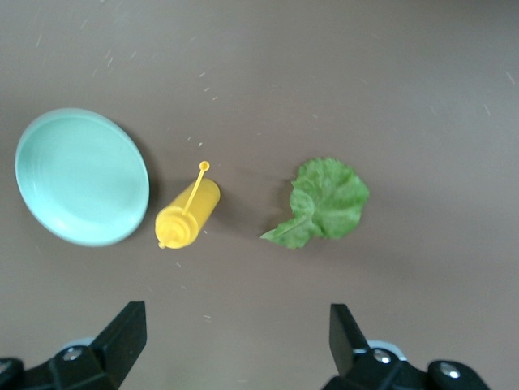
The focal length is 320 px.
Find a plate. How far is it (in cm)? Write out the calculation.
Pixel: (82, 174)
Edges: (82, 110), (82, 244)
Apparent size = 244 − 110 = 134 px
Actual size ≈ 20.5 cm
Distance = focal length × actual size ÷ apparent size = 320 × 20.5 ÷ 134 = 49.0 cm
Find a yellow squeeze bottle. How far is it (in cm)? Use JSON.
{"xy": [179, 223], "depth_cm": 33.1}
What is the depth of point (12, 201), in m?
0.498
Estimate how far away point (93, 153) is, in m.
0.462
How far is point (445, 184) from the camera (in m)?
0.455
